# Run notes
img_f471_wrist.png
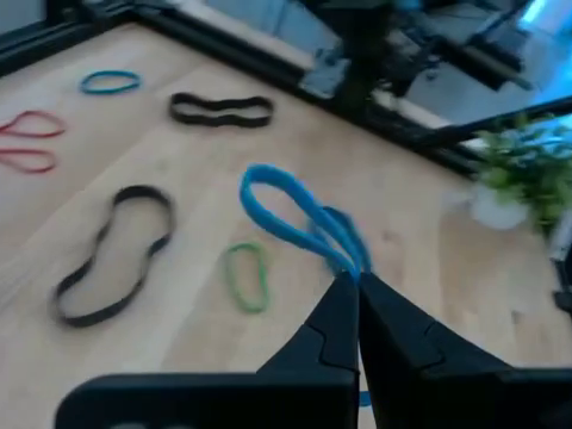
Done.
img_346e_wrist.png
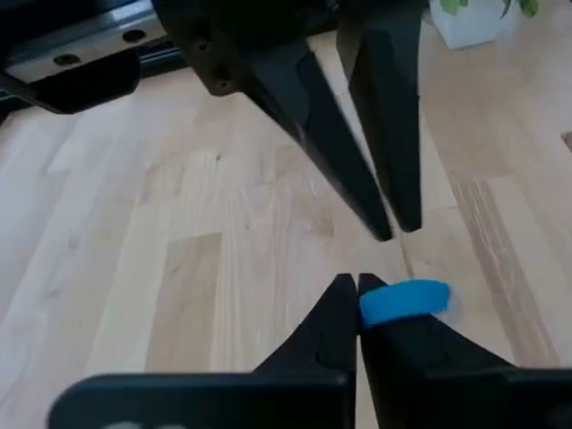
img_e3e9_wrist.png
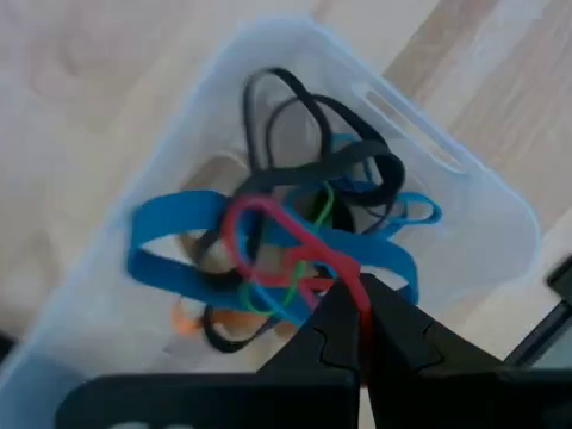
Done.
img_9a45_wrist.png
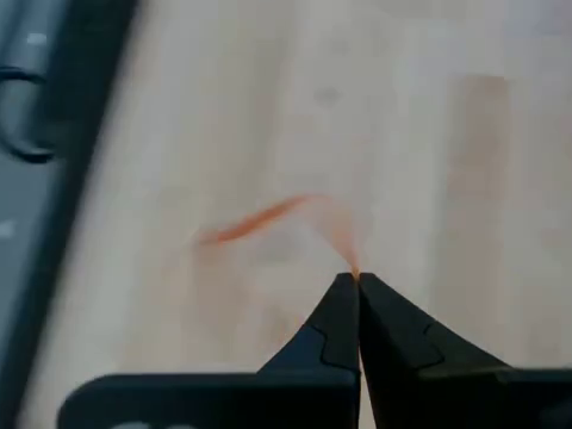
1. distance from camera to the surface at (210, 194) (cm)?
33.7
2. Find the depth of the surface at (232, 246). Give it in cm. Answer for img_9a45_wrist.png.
32.2
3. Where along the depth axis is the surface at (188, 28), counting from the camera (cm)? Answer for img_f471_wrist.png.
62.5
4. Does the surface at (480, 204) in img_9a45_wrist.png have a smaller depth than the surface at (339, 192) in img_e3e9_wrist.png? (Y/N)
N
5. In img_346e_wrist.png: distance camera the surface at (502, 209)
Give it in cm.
26.2
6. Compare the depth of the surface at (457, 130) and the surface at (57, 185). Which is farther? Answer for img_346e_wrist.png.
surface at (57, 185)
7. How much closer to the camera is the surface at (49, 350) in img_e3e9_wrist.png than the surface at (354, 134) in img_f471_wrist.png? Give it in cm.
35.9
